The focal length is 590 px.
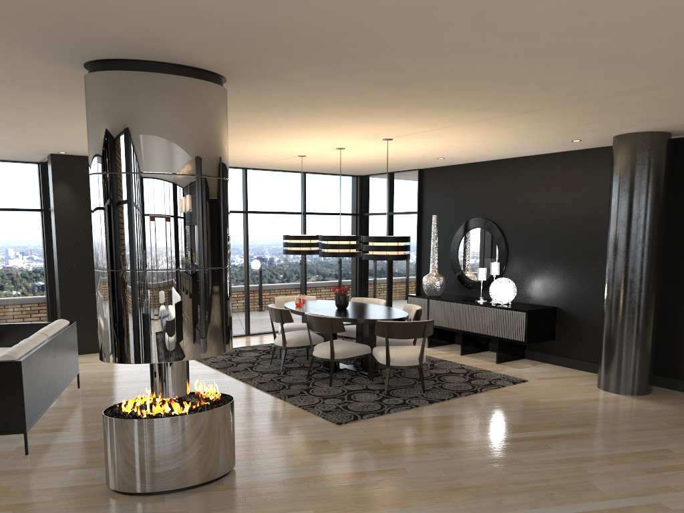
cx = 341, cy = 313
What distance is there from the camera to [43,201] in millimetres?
8781

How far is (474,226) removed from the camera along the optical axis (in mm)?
8661

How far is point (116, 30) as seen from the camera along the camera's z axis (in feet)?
9.81

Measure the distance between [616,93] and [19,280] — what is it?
27.3 ft

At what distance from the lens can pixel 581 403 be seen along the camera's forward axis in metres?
6.00

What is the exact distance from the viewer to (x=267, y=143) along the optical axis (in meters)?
6.82

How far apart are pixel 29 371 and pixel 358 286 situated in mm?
6890

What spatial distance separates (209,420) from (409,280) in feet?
21.1

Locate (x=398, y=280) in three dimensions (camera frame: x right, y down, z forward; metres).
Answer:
(0.97, -0.57, 10.16)

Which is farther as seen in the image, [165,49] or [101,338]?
[101,338]

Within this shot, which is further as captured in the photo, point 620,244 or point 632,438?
point 620,244

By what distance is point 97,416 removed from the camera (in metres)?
5.54

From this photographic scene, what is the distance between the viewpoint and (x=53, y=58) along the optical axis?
11.4 feet

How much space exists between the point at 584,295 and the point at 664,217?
4.85 ft

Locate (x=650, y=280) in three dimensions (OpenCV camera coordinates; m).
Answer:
(3.22, -0.33, 6.14)

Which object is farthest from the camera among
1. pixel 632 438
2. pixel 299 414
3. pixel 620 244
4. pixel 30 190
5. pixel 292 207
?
pixel 292 207

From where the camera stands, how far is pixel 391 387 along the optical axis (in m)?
6.57

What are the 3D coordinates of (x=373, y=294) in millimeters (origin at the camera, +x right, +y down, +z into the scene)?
(578, -330, 10745)

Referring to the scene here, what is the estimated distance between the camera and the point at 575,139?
645 cm

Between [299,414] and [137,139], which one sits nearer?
[137,139]

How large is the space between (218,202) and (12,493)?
7.75 feet

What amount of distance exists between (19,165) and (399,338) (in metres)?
6.41

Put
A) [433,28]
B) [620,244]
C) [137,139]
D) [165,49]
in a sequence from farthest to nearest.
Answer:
[620,244] → [137,139] → [165,49] → [433,28]
